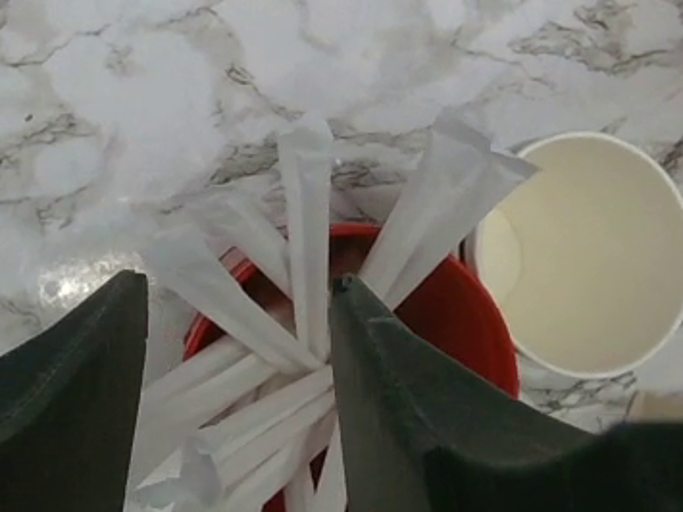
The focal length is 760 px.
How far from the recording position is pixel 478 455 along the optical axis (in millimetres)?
67

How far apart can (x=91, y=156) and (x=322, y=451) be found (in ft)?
0.68

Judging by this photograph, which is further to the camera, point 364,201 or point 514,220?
point 364,201

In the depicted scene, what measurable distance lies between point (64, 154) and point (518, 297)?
23.4 centimetres

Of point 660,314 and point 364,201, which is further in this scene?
point 364,201

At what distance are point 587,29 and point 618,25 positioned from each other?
0.059 ft

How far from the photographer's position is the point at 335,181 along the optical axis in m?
0.39

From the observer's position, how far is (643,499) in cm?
3.5

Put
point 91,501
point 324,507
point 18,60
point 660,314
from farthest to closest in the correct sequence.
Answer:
point 18,60, point 660,314, point 324,507, point 91,501

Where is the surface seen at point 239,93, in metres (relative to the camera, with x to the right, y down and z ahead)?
(-0.053, -0.084, 0.383)

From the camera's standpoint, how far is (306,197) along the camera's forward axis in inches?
7.99

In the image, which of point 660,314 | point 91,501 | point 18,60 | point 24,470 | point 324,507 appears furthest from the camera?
point 18,60

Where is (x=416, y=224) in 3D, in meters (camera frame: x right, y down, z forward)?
(0.022, -0.010, 0.226)

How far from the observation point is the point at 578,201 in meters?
0.30

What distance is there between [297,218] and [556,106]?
252mm

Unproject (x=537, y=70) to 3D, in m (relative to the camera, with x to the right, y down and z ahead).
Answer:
(0.106, -0.101, 0.412)

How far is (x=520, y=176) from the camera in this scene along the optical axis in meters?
0.20

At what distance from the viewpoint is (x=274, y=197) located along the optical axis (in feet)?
1.27

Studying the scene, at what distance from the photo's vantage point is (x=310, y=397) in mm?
232

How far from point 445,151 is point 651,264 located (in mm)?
129

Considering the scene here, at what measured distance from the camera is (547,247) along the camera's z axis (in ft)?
1.13

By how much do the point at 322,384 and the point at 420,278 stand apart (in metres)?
0.04
